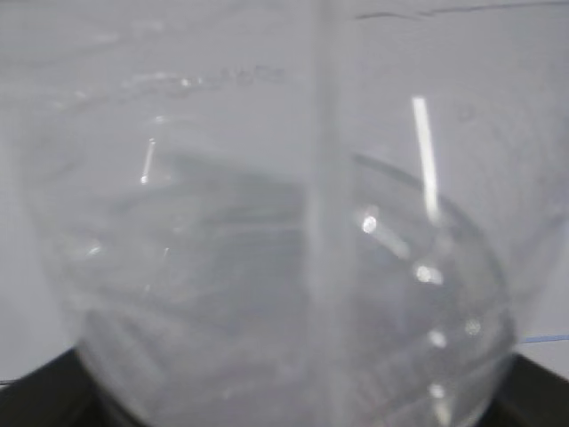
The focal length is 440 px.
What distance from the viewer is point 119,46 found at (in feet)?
1.346

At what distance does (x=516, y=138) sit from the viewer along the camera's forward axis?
0.382 meters

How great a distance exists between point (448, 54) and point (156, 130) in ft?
0.902

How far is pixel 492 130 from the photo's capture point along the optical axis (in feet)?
1.259

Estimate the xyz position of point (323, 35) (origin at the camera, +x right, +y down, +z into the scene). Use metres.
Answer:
(0.034, -0.150, 0.406)

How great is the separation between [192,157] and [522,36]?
31.9cm

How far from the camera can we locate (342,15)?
1.347 ft

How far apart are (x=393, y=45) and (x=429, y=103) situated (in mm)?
64

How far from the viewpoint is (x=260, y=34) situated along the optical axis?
408 mm

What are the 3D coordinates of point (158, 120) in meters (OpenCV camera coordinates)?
(-0.115, -0.069, 0.393)

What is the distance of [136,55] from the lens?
0.408 metres

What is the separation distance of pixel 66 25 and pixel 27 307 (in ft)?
0.841

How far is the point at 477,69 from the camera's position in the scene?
399 mm

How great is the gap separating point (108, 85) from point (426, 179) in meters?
0.297

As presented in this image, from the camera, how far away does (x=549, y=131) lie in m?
0.383

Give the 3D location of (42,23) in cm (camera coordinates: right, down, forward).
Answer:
(-22.6, -16.1, 40.6)

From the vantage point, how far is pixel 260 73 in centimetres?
40.0

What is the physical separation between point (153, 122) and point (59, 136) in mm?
84
